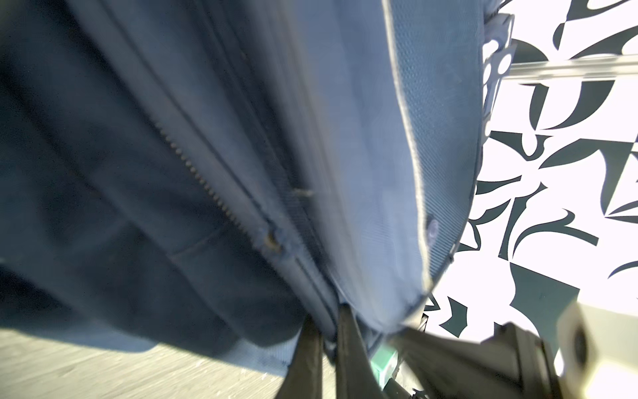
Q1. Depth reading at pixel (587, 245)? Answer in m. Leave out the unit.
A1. 0.524

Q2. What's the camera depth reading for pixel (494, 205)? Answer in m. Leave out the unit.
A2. 0.648

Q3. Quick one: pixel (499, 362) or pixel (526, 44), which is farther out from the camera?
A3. pixel (526, 44)

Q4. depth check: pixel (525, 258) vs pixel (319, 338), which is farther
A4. pixel (525, 258)

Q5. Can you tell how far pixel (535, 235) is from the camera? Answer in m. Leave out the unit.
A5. 0.586

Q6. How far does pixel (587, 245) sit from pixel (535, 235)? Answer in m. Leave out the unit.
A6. 0.091

